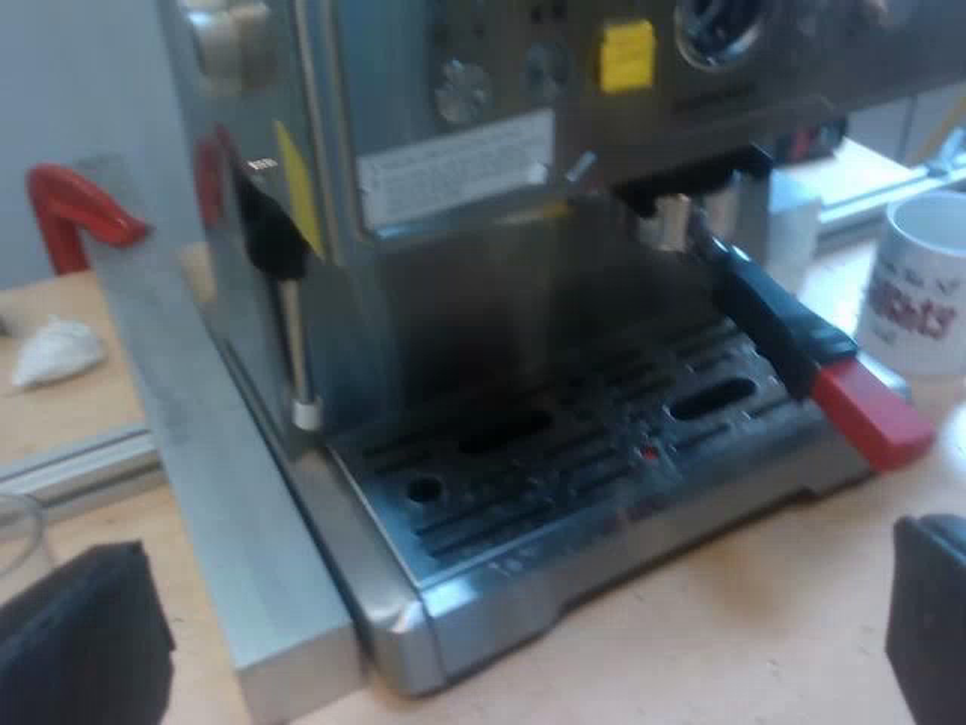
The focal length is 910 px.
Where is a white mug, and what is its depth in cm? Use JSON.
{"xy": [924, 287], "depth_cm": 56.0}
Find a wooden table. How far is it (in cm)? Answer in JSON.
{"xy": [679, 635], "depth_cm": 44.9}
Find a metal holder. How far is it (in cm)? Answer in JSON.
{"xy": [770, 317], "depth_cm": 40.1}
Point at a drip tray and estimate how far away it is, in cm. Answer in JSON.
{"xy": [575, 453], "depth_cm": 47.0}
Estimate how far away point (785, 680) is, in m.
0.43
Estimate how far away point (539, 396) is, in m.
0.51
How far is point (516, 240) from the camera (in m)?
0.48
